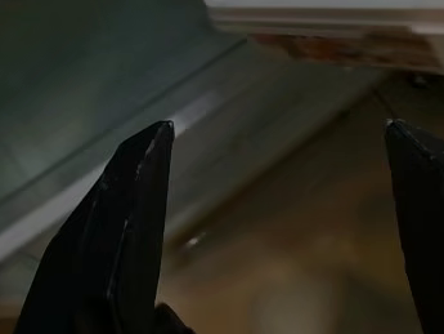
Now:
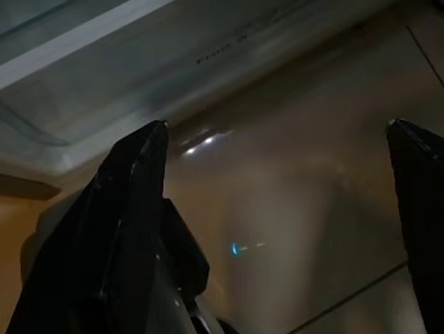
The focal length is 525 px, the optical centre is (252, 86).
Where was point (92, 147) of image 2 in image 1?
hidden
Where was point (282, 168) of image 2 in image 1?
[290, 266]
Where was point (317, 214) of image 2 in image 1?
[330, 309]
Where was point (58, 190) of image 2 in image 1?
hidden
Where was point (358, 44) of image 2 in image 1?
[346, 132]
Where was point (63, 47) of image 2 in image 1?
[78, 197]
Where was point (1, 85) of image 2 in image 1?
[22, 242]
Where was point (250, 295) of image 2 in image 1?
out of view
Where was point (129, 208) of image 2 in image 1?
on the gripper
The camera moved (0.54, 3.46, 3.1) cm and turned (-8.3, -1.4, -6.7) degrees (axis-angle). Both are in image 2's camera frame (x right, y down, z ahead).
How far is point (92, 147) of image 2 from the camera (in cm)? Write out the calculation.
In image 1: hidden, so can't triangulate
Depth ≈ 62.4 cm
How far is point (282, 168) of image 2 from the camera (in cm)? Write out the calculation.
In image 1: (290, 266)
Lens distortion: small
With the camera's turn undone = (290, 266) rotated by (8.3, 1.4, 6.7) degrees = (285, 189)
Shift in y = 189 - 168 = 21 px
Pixels from centre = 189 - 86 = 103 px
Depth = (focal length * move down - pixels from centre * move ahead) / shift = (525 * 3.46 - 103 * 3.1) / 21 = (1816.5 - 319.3) / 21 = 1497.2 / 21 = 71.3 cm
